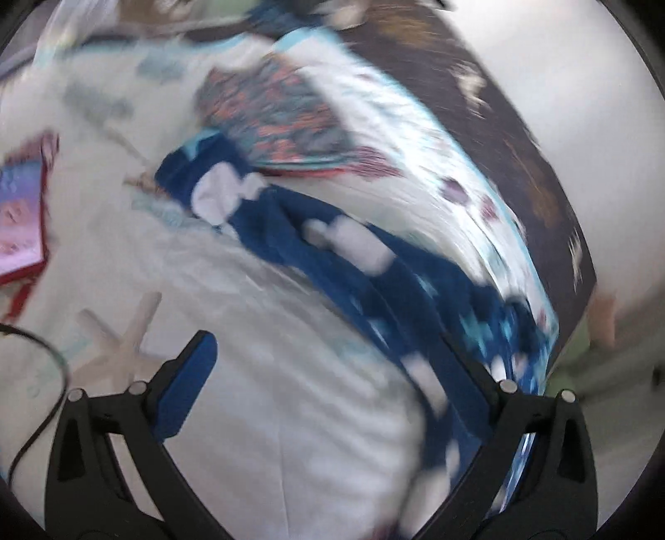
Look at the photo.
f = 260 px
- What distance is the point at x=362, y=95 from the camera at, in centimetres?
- It's about 56.3 centimetres away.
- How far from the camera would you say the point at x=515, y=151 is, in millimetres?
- The camera is 719 millimetres from the point at x=515, y=151.
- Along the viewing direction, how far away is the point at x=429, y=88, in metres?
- It's about 0.685 metres away.
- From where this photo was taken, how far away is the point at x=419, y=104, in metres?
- The point at x=419, y=104 sits about 0.679 metres away.
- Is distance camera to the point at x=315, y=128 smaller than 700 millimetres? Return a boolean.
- true
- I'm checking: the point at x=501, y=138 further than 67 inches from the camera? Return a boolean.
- false
